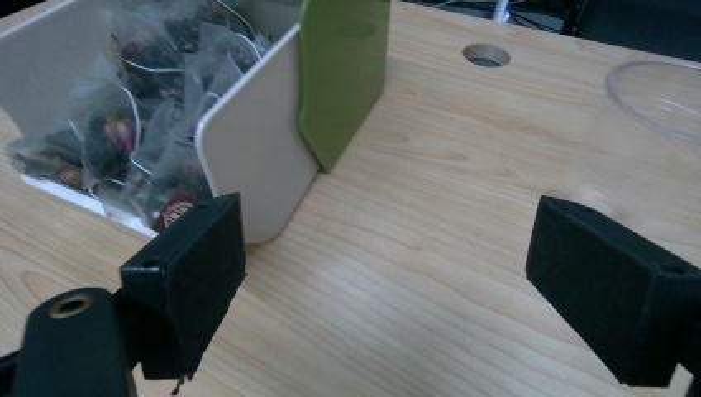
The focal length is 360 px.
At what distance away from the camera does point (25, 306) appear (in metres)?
0.20

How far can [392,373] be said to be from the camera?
0.18m

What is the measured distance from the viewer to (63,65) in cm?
20.0

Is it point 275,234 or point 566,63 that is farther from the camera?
point 566,63

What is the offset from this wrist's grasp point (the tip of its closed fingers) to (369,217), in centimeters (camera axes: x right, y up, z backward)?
(0.4, -0.7, -13.1)

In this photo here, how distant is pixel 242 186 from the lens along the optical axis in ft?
0.56

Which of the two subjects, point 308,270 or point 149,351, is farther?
point 308,270

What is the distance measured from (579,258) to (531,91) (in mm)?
308

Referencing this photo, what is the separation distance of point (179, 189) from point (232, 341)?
8.7 centimetres

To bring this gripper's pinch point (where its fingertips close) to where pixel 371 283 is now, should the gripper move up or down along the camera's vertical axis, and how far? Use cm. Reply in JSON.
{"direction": "down", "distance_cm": 4.4}

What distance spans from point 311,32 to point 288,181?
0.281 ft

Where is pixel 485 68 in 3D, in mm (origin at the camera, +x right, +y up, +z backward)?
(138, 132, -364)

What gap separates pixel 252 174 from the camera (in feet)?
0.58

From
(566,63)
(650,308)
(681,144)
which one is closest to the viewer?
(650,308)

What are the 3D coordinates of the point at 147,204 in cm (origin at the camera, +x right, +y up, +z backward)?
(-9.4, -0.3, -16.7)

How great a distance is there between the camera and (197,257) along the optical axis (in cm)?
7.1

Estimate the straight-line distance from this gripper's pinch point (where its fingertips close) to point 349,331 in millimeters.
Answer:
106

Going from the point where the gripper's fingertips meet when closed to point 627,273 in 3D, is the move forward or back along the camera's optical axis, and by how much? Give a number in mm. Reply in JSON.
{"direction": "back", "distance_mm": 47}

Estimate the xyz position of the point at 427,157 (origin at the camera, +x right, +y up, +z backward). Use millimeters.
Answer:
(60, 31, -280)

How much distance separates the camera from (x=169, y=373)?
66 mm

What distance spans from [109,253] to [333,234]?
0.14 meters

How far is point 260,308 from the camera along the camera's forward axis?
0.667ft

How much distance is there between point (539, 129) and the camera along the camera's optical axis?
0.990 ft

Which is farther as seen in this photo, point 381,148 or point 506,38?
point 506,38

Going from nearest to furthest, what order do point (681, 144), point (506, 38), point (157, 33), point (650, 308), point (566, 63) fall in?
point (650, 308) < point (681, 144) < point (157, 33) < point (566, 63) < point (506, 38)

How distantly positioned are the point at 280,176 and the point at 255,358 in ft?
0.32

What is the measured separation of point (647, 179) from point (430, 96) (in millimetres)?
189
